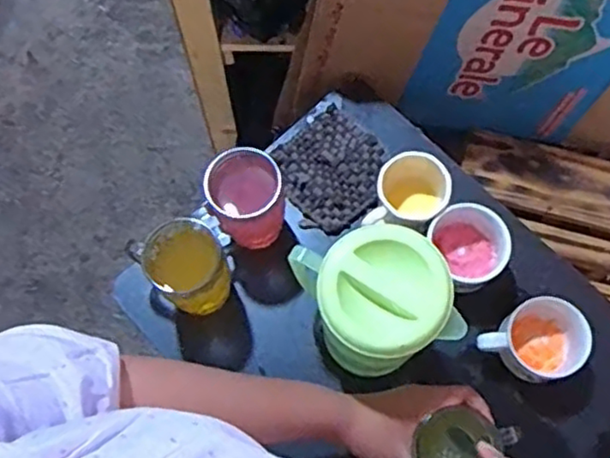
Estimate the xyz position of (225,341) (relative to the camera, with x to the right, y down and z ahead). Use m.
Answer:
(-0.087, 0.124, 0.739)

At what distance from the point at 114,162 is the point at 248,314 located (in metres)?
1.00

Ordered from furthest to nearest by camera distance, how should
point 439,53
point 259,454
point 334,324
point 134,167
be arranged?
1. point 134,167
2. point 439,53
3. point 334,324
4. point 259,454

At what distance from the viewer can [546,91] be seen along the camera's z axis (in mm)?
855

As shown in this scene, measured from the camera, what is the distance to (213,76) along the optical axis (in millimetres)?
957

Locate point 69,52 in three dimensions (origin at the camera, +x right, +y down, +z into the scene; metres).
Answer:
(-0.582, -0.436, 1.672)

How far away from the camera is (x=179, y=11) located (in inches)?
32.58

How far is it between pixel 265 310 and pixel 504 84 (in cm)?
42.1

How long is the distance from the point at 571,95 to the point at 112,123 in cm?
115.6

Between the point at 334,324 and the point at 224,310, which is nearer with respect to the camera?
the point at 334,324

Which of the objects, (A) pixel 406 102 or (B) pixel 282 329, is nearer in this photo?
(B) pixel 282 329

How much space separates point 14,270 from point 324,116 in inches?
41.21

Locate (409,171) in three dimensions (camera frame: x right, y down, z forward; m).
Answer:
(0.121, -0.066, 0.767)

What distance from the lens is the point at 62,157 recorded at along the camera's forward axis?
1.65 meters

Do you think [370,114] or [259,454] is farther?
[370,114]

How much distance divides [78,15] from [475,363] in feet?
4.95

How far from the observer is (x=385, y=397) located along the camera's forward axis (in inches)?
24.06

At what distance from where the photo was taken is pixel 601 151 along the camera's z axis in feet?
3.25

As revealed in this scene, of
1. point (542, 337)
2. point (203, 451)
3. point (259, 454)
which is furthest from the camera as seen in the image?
point (542, 337)

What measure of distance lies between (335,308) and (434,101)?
0.44 m

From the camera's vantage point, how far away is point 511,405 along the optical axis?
70.5 centimetres

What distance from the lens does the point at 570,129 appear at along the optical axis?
36.45 inches

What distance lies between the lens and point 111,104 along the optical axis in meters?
1.69
